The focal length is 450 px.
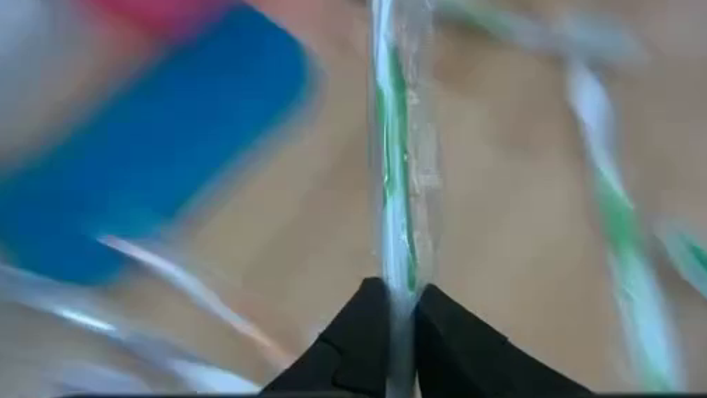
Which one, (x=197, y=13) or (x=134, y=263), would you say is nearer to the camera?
(x=134, y=263)

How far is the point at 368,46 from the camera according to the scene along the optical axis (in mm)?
283

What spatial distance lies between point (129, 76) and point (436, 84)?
0.188 m

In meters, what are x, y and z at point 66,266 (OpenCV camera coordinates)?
(-0.145, 0.034, 0.227)

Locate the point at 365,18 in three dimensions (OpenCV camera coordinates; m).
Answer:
(0.008, -0.114, 0.294)

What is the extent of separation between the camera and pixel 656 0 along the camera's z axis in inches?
11.10

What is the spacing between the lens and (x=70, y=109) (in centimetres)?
27.7

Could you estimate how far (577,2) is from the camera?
286 millimetres

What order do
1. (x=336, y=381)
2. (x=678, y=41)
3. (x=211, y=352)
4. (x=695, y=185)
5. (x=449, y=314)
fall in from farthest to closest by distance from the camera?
1. (x=678, y=41)
2. (x=695, y=185)
3. (x=211, y=352)
4. (x=449, y=314)
5. (x=336, y=381)

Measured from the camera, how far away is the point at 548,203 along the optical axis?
0.226 m

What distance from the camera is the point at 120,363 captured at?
20.1 cm

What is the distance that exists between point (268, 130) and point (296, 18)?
8.8 cm

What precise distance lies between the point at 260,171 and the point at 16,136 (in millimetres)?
154

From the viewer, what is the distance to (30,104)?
0.282 meters

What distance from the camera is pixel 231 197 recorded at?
0.242 metres

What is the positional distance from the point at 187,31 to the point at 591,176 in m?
0.256

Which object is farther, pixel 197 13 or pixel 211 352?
pixel 197 13

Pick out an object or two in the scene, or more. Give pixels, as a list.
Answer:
- green toothbrush (394,134)
